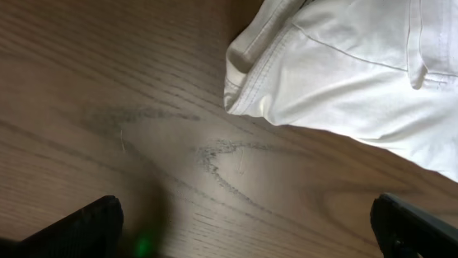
- lateral correction for the creased T-shirt seen at <369, 53>: right
- TCP advance needed to reach the creased T-shirt seen at <369, 53>: 0.13 m
